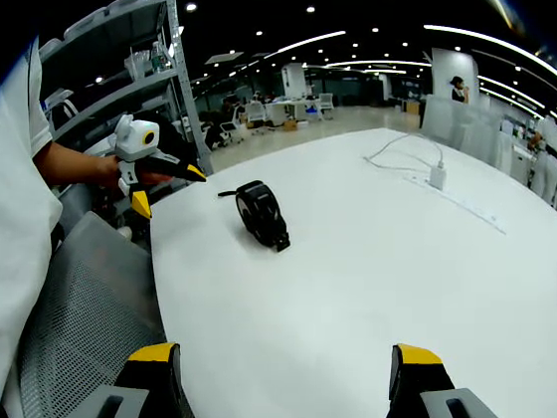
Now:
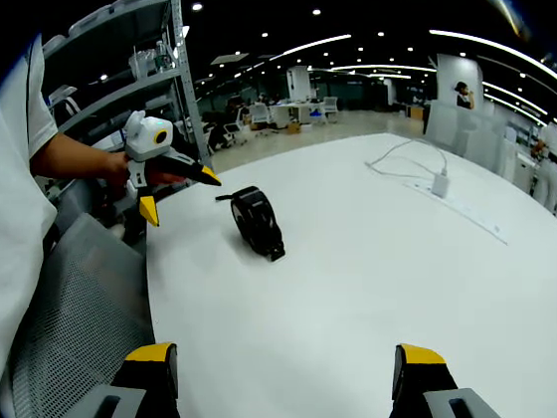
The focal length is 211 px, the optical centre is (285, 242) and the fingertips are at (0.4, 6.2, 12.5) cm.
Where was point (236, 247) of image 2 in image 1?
[241, 239]
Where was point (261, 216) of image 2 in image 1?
[266, 208]
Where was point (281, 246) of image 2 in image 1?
[286, 237]
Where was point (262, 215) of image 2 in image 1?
[267, 207]
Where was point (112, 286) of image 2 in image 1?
[120, 283]
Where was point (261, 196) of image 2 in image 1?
[265, 189]
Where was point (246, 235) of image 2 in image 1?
[251, 228]
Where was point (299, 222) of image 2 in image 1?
[302, 215]
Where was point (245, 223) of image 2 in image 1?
[250, 216]
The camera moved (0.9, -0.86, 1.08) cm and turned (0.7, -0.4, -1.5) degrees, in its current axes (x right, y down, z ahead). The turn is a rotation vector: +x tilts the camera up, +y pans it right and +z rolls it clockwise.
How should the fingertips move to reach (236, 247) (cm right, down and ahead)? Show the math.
In image 1: (241, 239)
Lens distortion: small
Corrected for the turn = (241, 239) rotated by (-0.7, 0.4, 1.5) degrees = (243, 240)
Parallax in x = 243 - 236 = 7 px, too small to triangulate
Estimated depth: about 33.0 cm
Right of the camera: about -7.9 cm
Down from the camera: about 0.8 cm
From the fingertips = (right, down, depth) - fingertips = (-7.9, 0.8, 33.0) - (0.4, 6.2, 12.5) = (-8.3, -5.4, 20.5) cm
Between the fingers? no
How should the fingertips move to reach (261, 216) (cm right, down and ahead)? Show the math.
In image 1: (266, 208)
Lens distortion: small
Corrected for the turn = (266, 208) rotated by (-0.7, 0.4, 1.5) degrees = (268, 210)
Parallax in x = 268 - 261 = 7 px, too small to triangulate
Estimated depth: about 27.4 cm
Right of the camera = (x - centre x) * depth / focal length = (261 - 285) * 27.4 / 211 = -3.1 cm
Down from the camera = (y - centre y) * depth / focal length = (216 - 242) * 27.4 / 211 = -3.4 cm
From the fingertips = (right, down, depth) - fingertips = (-3.1, -3.4, 27.4) - (0.4, 6.2, 12.5) = (-3.5, -9.6, 14.9) cm
Between the fingers? no
